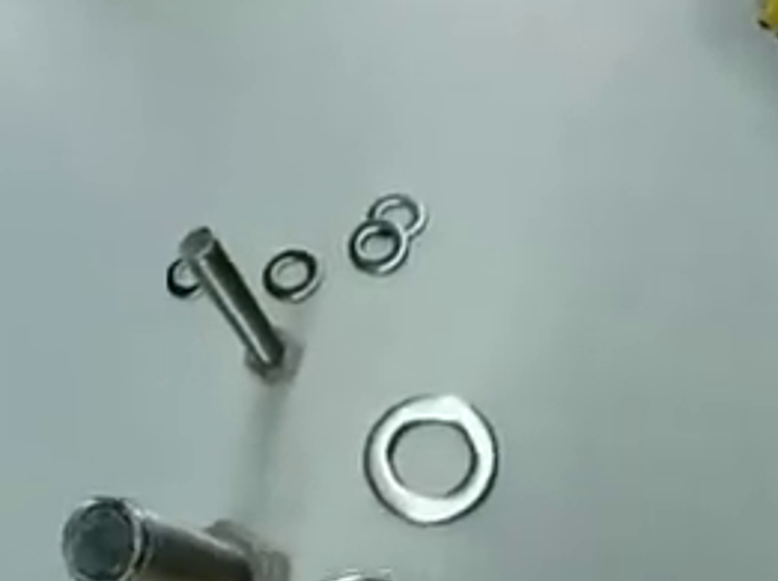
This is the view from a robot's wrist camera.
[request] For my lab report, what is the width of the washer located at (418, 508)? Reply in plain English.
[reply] The width across the washer located at (418, 508) works out to 3.6 centimeters.
